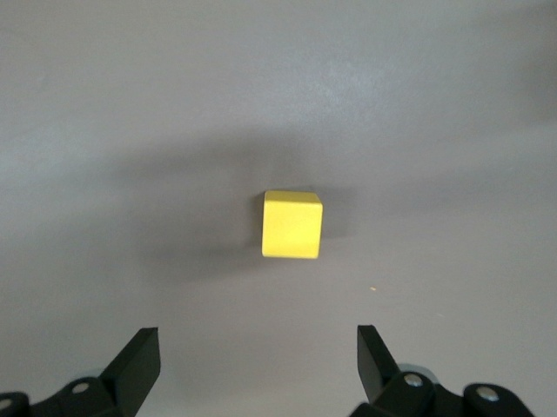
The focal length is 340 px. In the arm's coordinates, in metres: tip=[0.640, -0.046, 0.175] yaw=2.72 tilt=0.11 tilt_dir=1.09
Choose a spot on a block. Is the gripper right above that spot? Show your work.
Block: at (292, 224)
Going straight down, the gripper lands at: (267, 246)
Offset right in the image ≈ 0.022 m
Offset up in the image ≈ 0.019 m
Image right, in the arm's axes = (cos(yaw), sin(yaw)) = (cos(2.72), sin(2.72)) = (-0.912, 0.409)
Image up, in the arm's axes = (-sin(yaw), cos(yaw)) = (-0.409, -0.912)
Move = offset right × image right + offset up × image up = 0.022 × (-0.912, 0.409) + 0.019 × (-0.409, -0.912) = (-0.028, -0.008) m
New position = tip + move = (0.640, -0.046) + (-0.028, -0.008) = (0.612, -0.054) m
Distance to move = √((-0.028)² + (-0.008)²) = 0.029 m
Lined up (within 0.02 m)? 0.029 ≥ 0.02, so no
